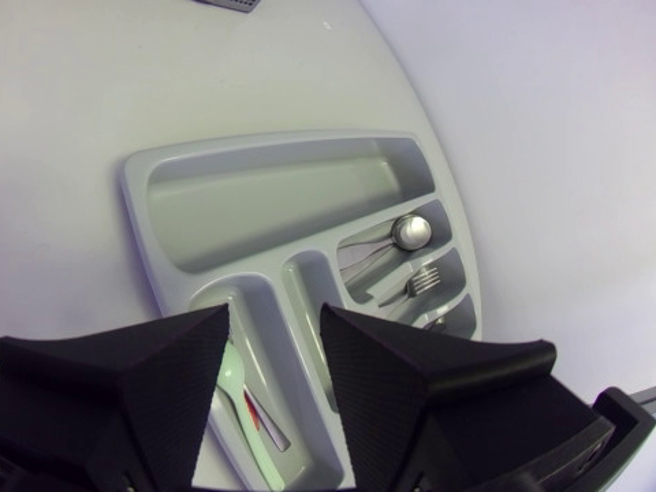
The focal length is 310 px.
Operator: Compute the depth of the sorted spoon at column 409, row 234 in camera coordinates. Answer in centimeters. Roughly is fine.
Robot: approx. 38 cm
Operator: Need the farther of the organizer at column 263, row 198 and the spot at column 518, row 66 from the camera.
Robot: the spot at column 518, row 66
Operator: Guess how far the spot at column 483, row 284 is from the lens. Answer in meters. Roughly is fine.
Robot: approx. 0.66 m
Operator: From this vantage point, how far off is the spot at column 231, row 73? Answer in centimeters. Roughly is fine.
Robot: approx. 27 cm
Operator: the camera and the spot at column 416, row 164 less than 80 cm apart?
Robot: yes
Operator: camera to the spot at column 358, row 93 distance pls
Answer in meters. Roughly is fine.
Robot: approx. 0.44 m
